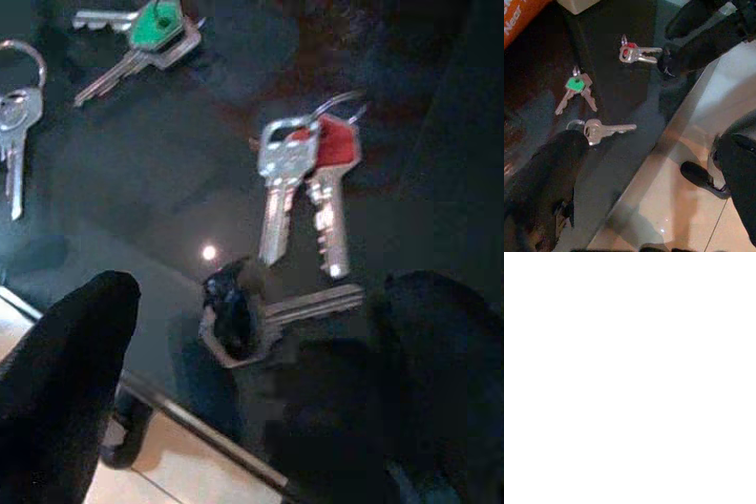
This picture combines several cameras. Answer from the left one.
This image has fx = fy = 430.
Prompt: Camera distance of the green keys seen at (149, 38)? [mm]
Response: 157

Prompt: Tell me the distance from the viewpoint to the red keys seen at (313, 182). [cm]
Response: 13.3

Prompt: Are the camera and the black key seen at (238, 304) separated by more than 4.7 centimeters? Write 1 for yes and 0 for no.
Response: 1

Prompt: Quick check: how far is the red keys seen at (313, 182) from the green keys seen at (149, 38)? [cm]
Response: 8.6

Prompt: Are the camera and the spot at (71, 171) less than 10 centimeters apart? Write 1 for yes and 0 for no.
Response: 0

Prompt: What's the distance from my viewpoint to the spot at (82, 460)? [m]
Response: 0.072

